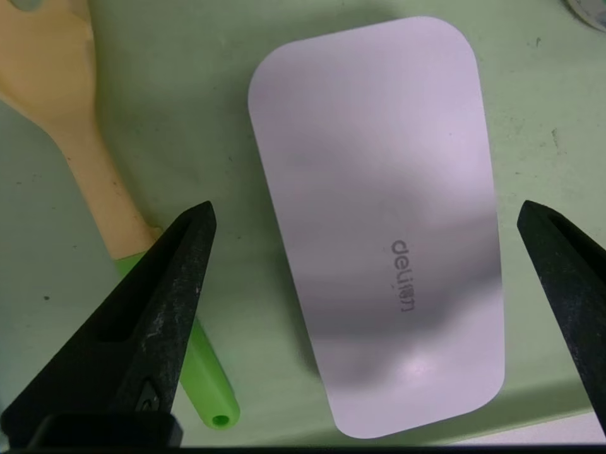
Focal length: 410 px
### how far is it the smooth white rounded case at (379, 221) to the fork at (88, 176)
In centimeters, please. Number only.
8.4

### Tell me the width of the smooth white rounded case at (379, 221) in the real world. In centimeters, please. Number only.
6.2

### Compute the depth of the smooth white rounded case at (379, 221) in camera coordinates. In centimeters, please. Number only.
11.3

